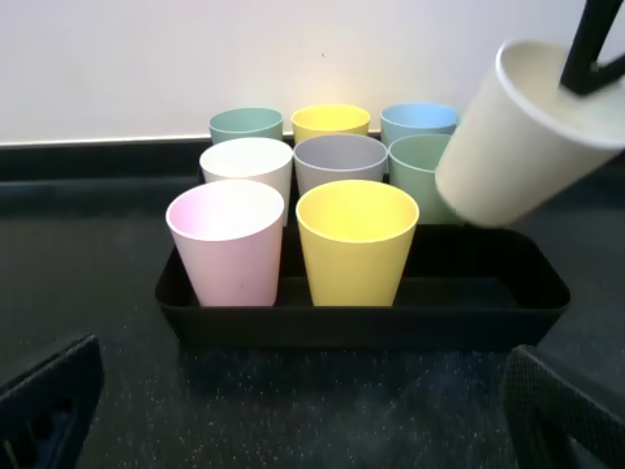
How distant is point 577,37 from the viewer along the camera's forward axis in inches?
8.41

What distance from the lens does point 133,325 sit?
301 millimetres

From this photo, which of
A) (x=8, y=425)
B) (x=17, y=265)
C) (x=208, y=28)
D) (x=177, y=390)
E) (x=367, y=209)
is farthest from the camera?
(x=208, y=28)

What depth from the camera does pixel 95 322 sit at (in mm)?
304

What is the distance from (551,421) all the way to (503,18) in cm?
43.6

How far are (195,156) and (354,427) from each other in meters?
0.343

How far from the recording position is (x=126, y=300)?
0.323 metres

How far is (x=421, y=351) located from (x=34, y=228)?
0.388m

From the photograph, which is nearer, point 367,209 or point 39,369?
point 39,369

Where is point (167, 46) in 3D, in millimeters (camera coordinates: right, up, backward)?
(-149, 193, -421)

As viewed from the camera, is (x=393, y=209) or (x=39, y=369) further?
(x=393, y=209)

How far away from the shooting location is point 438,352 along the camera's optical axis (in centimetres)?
28.0

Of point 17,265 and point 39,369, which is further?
point 17,265

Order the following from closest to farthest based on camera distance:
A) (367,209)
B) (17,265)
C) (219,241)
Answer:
1. (219,241)
2. (367,209)
3. (17,265)

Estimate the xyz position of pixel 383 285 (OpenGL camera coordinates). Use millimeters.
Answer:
(41, -30, -252)

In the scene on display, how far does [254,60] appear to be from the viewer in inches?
16.95

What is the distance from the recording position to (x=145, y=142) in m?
0.463

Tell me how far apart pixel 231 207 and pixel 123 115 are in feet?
0.863

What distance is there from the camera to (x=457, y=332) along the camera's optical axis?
26.4cm

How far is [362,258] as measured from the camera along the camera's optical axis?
0.234 m

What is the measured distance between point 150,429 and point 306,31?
37.3cm

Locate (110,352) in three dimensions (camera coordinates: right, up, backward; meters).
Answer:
(-0.140, -0.081, -0.280)

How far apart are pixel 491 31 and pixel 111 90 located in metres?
0.396
